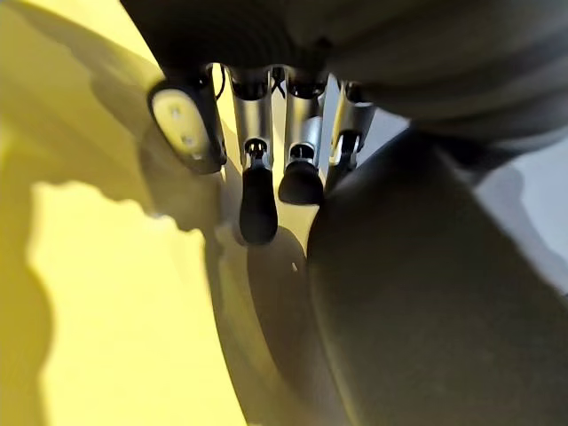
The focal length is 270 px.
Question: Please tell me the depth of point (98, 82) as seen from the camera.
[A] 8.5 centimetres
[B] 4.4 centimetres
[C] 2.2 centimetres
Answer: A

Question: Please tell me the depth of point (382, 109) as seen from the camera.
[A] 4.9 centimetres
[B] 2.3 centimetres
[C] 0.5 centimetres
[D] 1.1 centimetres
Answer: A

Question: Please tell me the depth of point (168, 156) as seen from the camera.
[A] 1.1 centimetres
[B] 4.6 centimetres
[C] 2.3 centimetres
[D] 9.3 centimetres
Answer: D

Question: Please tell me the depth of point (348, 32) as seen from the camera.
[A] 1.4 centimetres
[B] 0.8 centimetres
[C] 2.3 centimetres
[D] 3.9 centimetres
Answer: D

